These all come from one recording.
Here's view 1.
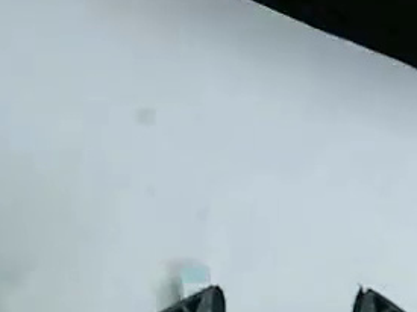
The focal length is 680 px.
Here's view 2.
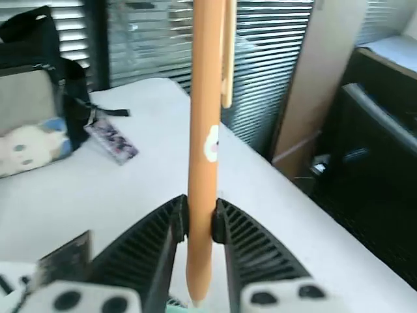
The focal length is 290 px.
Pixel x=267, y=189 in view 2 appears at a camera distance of 0.573 metres.
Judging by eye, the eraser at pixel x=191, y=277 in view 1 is 0.347 metres from the camera.
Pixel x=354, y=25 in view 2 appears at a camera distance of 1.181 metres.
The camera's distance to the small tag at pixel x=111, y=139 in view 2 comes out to 0.557 metres.
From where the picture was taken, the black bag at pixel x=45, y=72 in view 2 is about 0.416 metres away.
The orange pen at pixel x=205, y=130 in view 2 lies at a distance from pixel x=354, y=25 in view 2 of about 1.307 metres.
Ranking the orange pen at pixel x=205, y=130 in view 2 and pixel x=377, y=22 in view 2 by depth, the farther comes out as pixel x=377, y=22 in view 2.
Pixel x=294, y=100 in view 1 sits 0.417 metres from the camera.
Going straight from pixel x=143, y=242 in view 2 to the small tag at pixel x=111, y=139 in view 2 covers 0.493 metres.
